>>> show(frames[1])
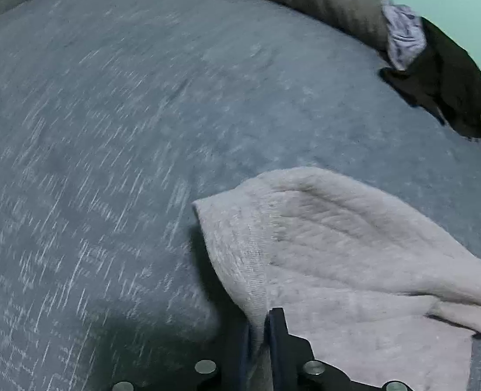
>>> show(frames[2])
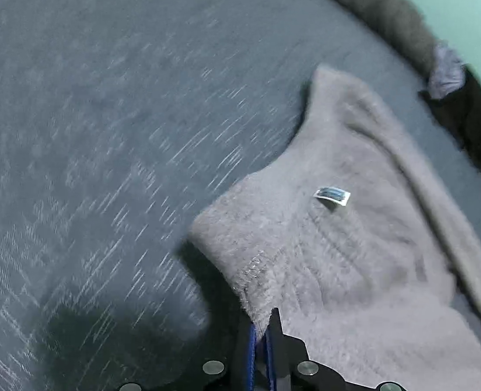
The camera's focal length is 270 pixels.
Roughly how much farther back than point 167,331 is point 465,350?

approximately 8.8 cm

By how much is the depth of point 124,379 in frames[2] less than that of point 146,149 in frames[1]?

9.3 cm

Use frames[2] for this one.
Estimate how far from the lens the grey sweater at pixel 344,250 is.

approximately 20.8 cm

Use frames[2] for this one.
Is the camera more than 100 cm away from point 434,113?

no

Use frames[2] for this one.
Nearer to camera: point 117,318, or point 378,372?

point 117,318

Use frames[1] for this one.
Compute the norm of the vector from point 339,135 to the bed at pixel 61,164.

approximately 30.2 cm

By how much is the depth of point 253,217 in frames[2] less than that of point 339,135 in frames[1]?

14.9 cm

